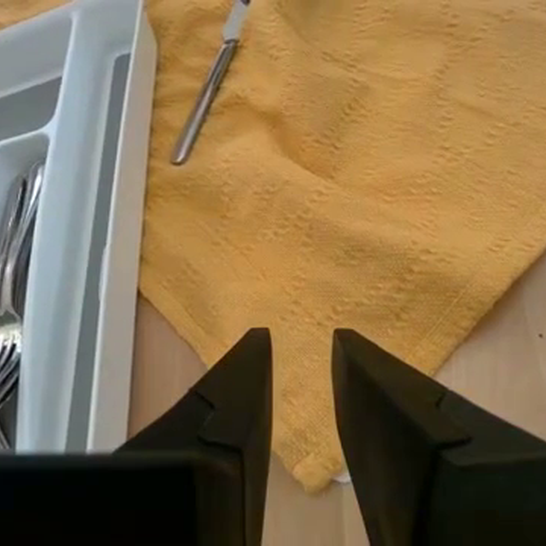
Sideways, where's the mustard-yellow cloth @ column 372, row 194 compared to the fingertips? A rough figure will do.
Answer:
Right 58 millimetres
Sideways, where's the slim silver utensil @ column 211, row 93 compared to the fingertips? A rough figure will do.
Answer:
Left 43 millimetres
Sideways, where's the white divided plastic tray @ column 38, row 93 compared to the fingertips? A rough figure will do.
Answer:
Left 205 millimetres
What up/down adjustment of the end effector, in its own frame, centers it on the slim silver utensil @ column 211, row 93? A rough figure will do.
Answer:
Up 51 millimetres
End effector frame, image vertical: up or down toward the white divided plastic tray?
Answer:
Up
